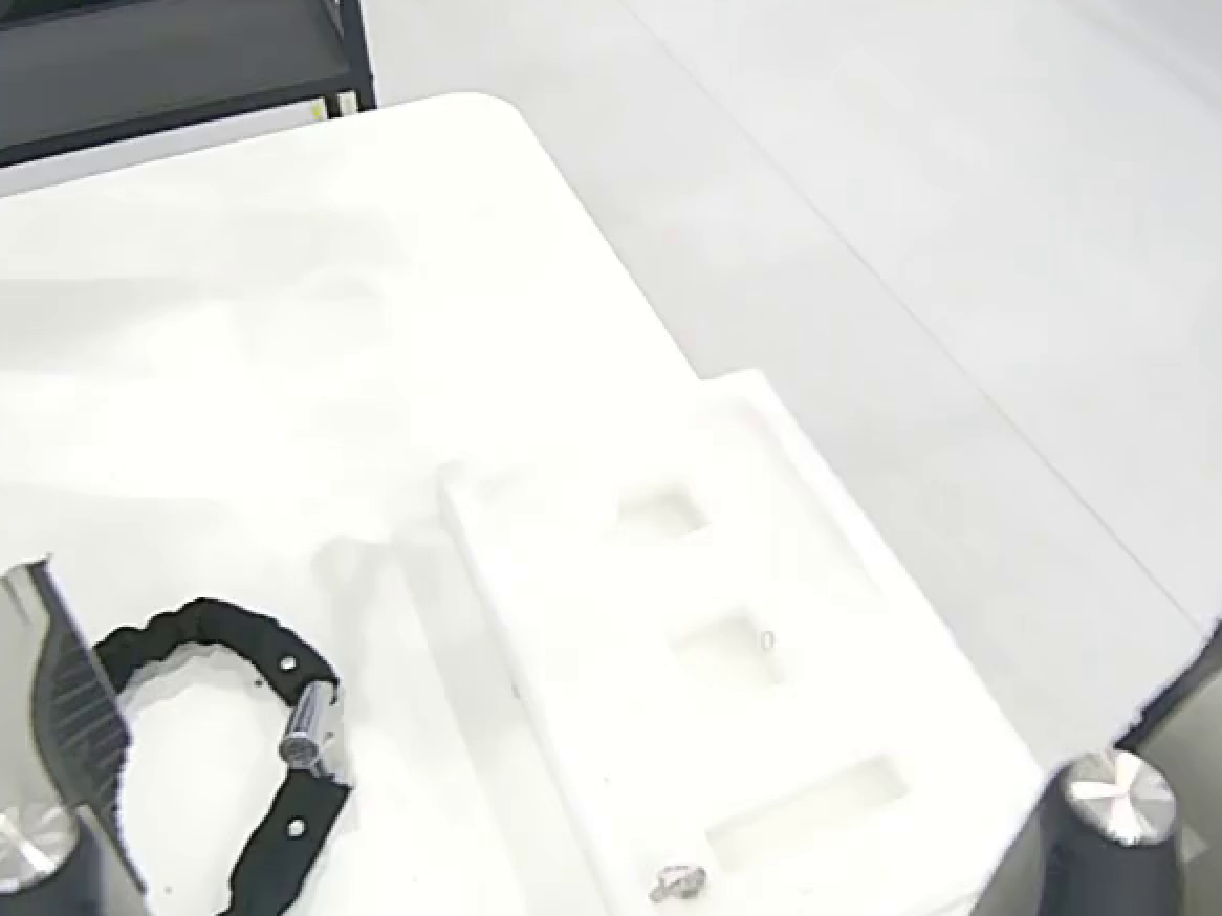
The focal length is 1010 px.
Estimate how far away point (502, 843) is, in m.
0.468
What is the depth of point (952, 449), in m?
1.401
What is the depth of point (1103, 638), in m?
1.228
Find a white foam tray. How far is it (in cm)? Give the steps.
Location: (753, 705)
Opposite edges: (548, 758), (925, 602)
Apparent span = √((925 − 548)² + (758 − 602)²) = 408 px
Real span ≈ 20.4 cm
Distance = focal length × real span / apparent span = 1010 × 20.4 / 408 = 50.5 cm
